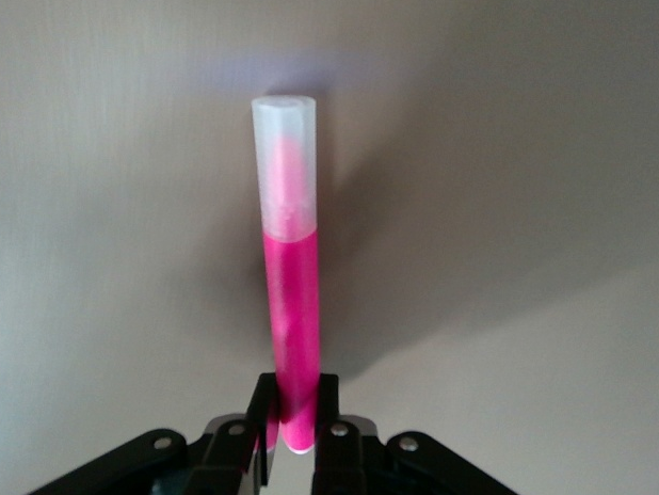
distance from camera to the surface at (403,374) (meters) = 0.169
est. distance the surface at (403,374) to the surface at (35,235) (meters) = 0.142
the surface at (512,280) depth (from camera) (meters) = 0.143
